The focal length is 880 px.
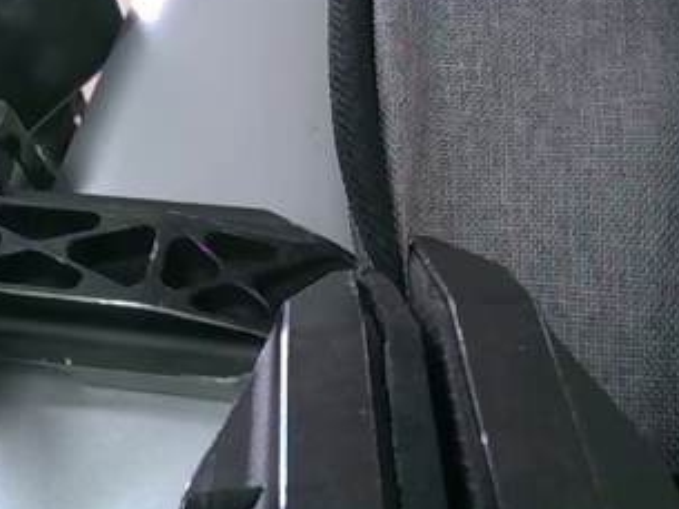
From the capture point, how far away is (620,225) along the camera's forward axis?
10.4 centimetres

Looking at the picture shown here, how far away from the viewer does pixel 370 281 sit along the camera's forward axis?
8.5 centimetres

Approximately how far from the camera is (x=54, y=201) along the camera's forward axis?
0.387ft

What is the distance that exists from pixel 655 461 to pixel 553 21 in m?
0.071

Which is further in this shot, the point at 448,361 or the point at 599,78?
the point at 599,78

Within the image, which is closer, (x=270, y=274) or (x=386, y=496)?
(x=386, y=496)

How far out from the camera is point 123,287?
11.1 centimetres

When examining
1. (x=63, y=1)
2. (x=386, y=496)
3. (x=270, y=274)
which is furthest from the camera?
(x=63, y=1)

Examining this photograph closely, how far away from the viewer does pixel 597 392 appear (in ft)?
0.222

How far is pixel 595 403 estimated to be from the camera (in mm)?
67

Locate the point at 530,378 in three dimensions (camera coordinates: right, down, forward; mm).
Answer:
(15, 9, 68)

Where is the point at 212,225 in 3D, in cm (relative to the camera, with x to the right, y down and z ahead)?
(-1.7, -0.4, 11.3)

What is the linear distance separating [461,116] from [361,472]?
0.201 feet

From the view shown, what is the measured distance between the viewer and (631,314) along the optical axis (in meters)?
0.099

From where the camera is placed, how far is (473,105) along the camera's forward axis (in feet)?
0.367

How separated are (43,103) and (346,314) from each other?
4.18 inches

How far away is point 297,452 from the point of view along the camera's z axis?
0.062 meters

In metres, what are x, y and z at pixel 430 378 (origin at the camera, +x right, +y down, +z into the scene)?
(0.007, 0.010, 0.072)

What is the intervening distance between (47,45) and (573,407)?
0.124m

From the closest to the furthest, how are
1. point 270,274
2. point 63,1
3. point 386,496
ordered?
point 386,496 → point 270,274 → point 63,1

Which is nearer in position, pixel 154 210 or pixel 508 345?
pixel 508 345
